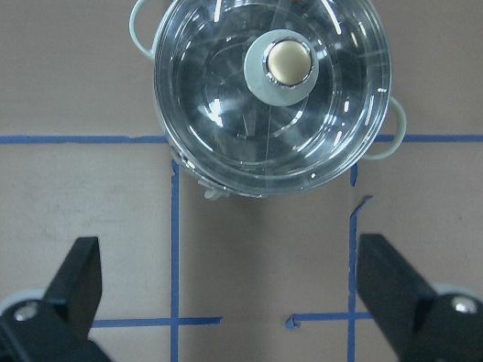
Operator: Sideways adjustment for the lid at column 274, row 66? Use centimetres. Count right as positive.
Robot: 5.0
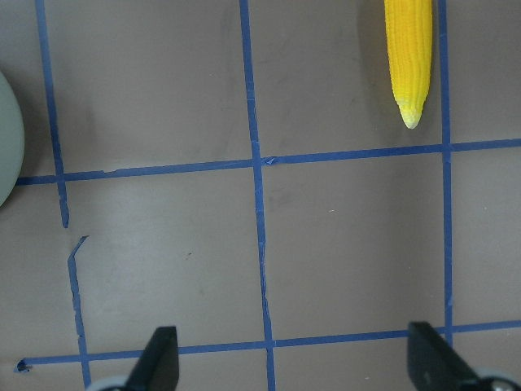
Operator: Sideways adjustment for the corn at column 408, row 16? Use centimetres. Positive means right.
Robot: 14.3
